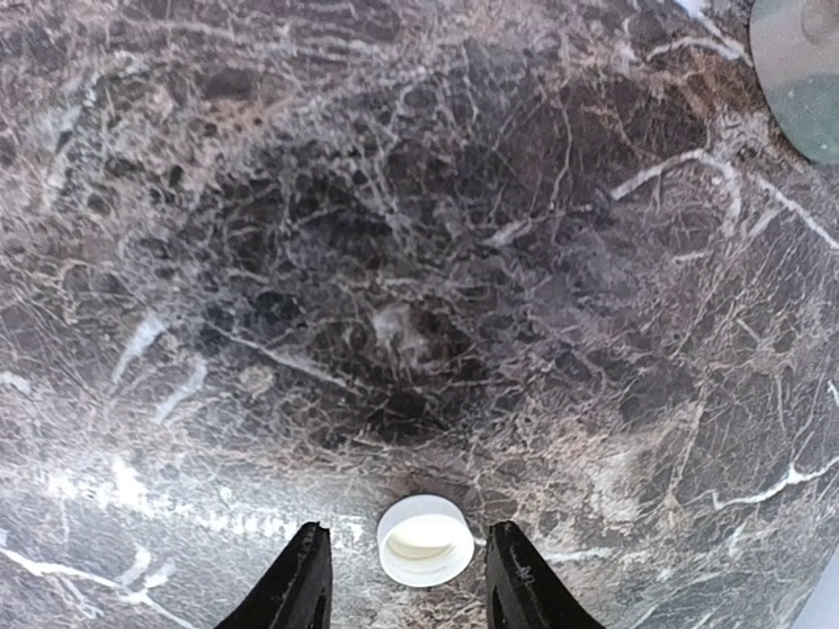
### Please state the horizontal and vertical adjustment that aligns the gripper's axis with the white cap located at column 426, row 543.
Move 0.2 in right and 0.9 in down.

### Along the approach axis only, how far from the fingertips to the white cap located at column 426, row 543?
Around 0.6 in forward.

